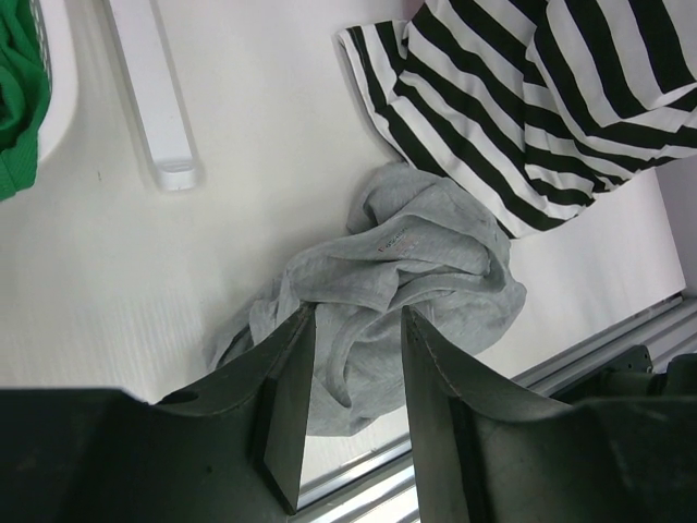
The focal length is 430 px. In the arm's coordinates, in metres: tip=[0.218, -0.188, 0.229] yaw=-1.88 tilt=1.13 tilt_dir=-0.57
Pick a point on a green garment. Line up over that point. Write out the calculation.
Green garment: at (25, 89)
Where the gripper would land: (238, 331)
Error right in the picture ≈ -0.136 m
Error up in the picture ≈ 0.131 m
Picture right, in the arm's axes = (cos(yaw), sin(yaw)) = (cos(-1.88), sin(-1.88)) = (-0.304, -0.953)
Picture up, in the arm's axes = (-sin(yaw), cos(yaw)) = (0.953, -0.304)
Move = error right × picture right + error up × picture up = -0.136 × (-0.304, -0.953) + 0.131 × (0.953, -0.304) = (0.166, 0.090) m
Target = tip + move = (0.218, -0.188) + (0.166, 0.090) = (0.384, -0.098) m
Length of the move = √(0.166² + 0.090²) = 0.189 m
Lined up to begin with (within 0.02 m)? 0.189 ≥ 0.02, so no
